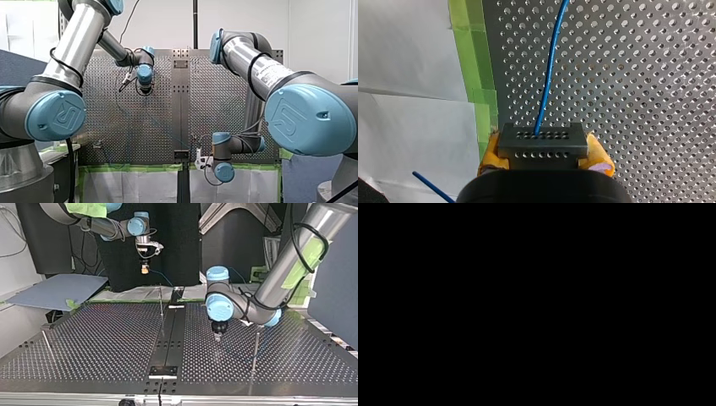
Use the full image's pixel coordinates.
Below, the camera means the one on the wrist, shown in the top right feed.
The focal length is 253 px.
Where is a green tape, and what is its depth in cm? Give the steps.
Pixel: (473, 63)
Edges: (464, 81), (493, 77)
Span in the image = sqrt((493 - 464)**2 + (81 - 77)**2) = 29 px
Physical span ~ 4.9 cm
Depth = focal length * physical span / span in the image = 253 * 4.9 / 29 = 42.7 cm
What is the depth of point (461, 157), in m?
0.50
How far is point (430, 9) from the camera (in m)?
0.37
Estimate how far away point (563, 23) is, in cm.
35.3
